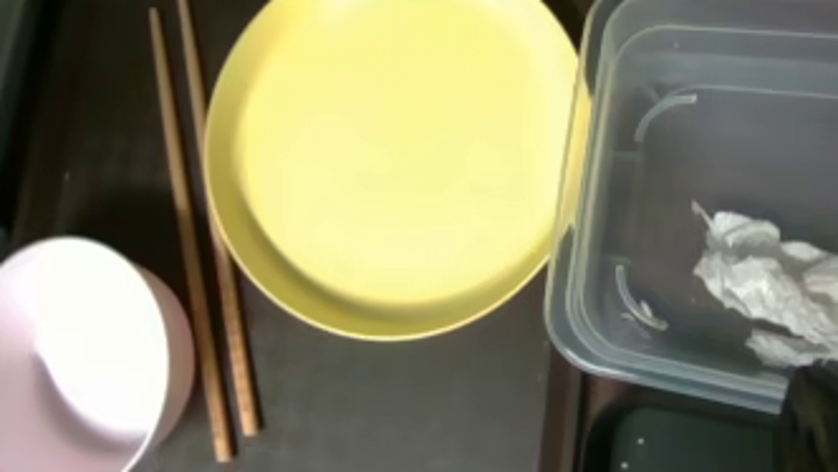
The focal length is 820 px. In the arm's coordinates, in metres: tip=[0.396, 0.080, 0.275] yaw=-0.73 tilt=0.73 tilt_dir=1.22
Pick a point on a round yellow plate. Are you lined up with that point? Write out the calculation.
Round yellow plate: pixel (387, 122)
Where the gripper would land, going straight down: (570, 362)
Error right in the picture ≈ -0.081 m
Error up in the picture ≈ 0.113 m
Picture right, in the arm's axes = (cos(yaw), sin(yaw)) = (cos(-0.73), sin(-0.73)) = (0.745, -0.667)
Picture up, in the arm's axes = (-sin(yaw), cos(yaw)) = (0.667, 0.745)
Move = error right × picture right + error up × picture up = -0.081 × (0.745, -0.667) + 0.113 × (0.667, 0.745) = (0.015, 0.138) m
New position = tip + move = (0.396, 0.080) + (0.015, 0.138) = (0.411, 0.218) m
Length of the move = √(0.015² + 0.138²) = 0.139 m
Lined up (within 0.02 m)? 0.139 ≥ 0.02, so no
